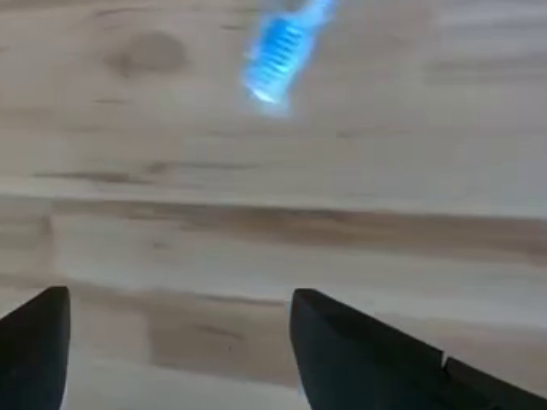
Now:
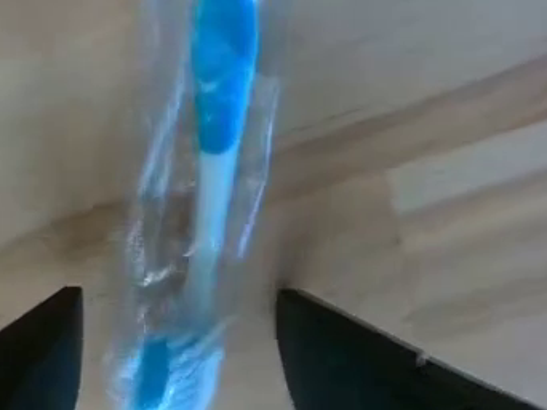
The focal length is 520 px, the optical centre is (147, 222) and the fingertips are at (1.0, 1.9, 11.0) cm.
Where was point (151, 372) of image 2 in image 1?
[265, 45]
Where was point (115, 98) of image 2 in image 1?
out of view
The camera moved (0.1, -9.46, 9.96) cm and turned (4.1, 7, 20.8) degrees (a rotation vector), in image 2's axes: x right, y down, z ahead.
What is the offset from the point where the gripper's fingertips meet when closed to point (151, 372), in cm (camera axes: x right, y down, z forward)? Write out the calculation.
In image 1: (265, 45)
Lens distortion: small
Without the rotation = (265, 45) rotated by (-4.1, -7, -20.8) degrees = (138, 69)
Disparity in y = 69 - 372 = -303 px
Pixels from centre = 69 - 222 = -153 px
Depth = (focal length · move down - pixels from centre · move ahead) / disparity = (520 · (-9.46) - (-153) · 9.96) / (-303) = (-4919.2 - (-1523.88)) / (-303) = -3395.32 / (-303) = 11.2 cm
Right of the camera = (x - centre x) · depth / focal length = (151 - 147) · 11.2 / 520 = 0.1 cm
Down from the camera = (y - centre y) · depth / focal length = (372 - 222) · 11.2 / 520 = 3.2 cm
From the fingertips = (right, down, depth) - fingertips = (0.1, 3.2, 11.2) - (1.0, 1.9, 11.0) = (-0.9, 1.3, 0.2) cm
Is that point where the fingertips would close? maybe
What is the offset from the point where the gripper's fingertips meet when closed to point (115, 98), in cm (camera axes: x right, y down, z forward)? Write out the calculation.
In image 1: out of view, so can't triangulate
Depth ≈ 10.5 cm
Right of the camera = (x - centre x) · depth / focal length = (115 - 147) · 10.5 / 520 = -0.6 cm
Down from the camera = (y - centre y) · depth / focal length = (98 - 222) · 10.5 / 520 = -2.5 cm
From the fingertips = (right, down, depth) - fingertips = (-0.6, -2.5, 10.5) - (1.0, 1.9, 11.0) = (-1.6, -4.4, -0.5) cm
Is that point where the fingertips would close? no
